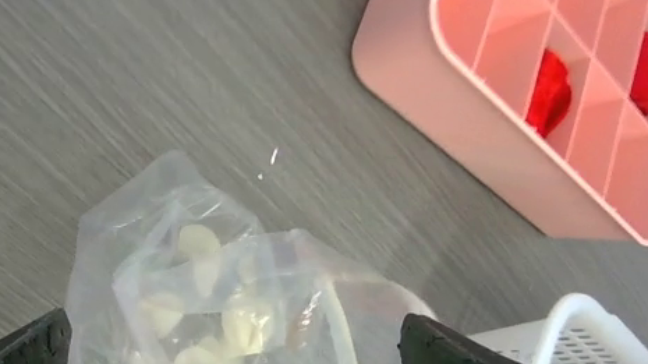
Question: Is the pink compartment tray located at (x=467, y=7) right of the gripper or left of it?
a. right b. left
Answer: a

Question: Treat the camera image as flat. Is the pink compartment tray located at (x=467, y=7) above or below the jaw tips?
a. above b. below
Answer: a

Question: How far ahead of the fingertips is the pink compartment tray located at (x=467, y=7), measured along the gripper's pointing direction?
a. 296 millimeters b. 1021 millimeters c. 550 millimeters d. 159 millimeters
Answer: a

